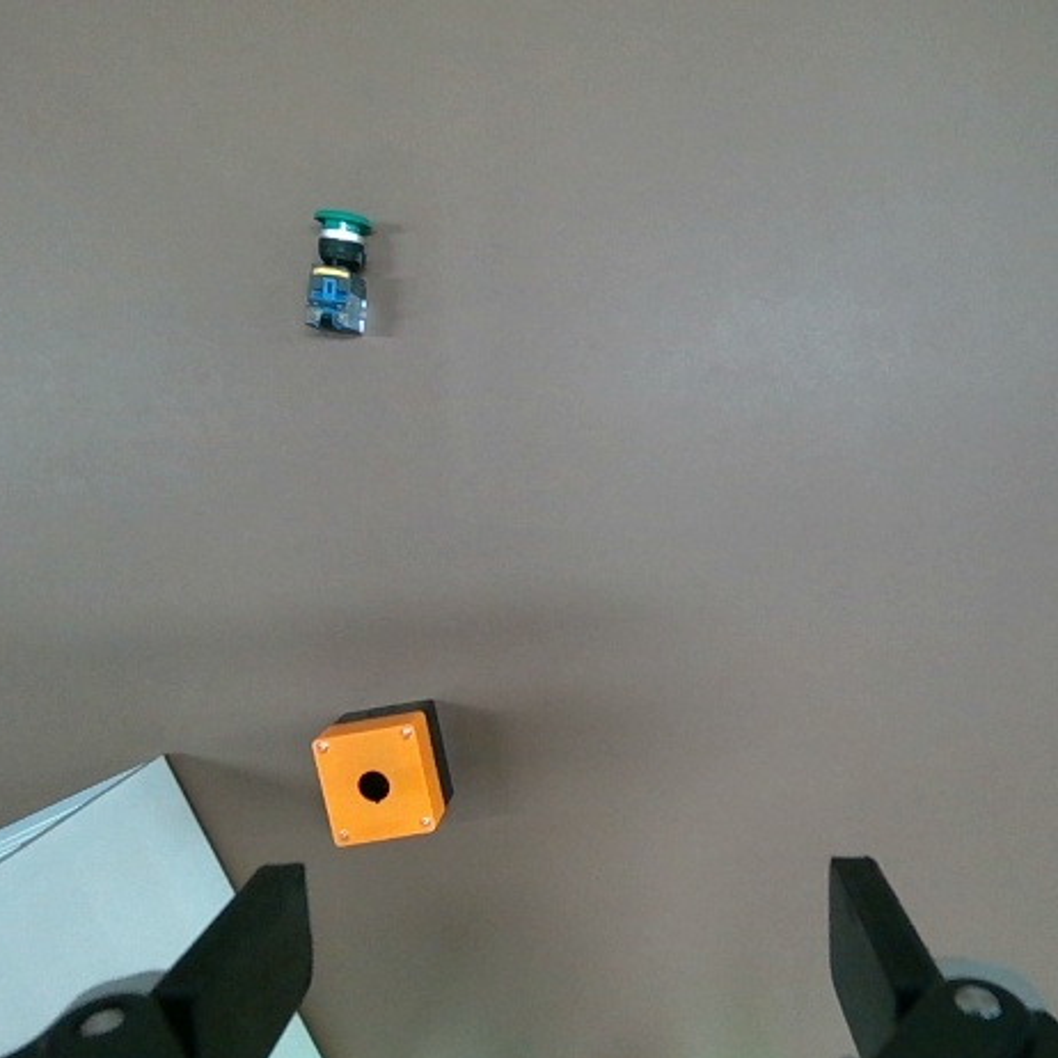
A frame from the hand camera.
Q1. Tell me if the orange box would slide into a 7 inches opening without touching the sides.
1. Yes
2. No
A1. 1.

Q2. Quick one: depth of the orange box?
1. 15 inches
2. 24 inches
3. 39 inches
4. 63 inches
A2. 2.

